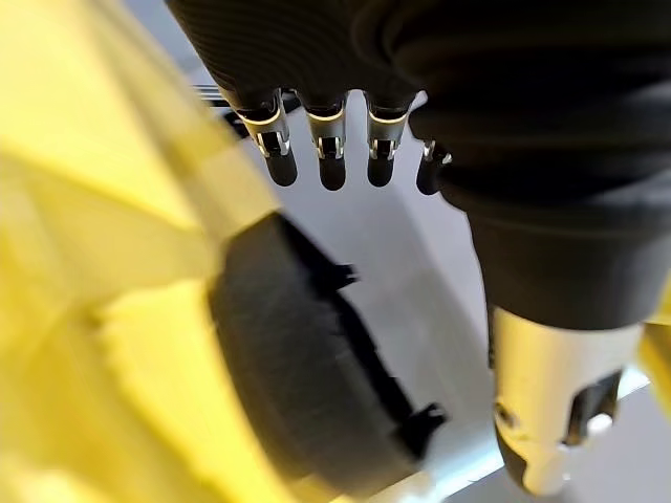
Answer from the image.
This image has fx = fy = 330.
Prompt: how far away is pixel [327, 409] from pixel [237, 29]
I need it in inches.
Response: 5.3 in.

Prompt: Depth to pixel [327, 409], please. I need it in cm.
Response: 14.2 cm.

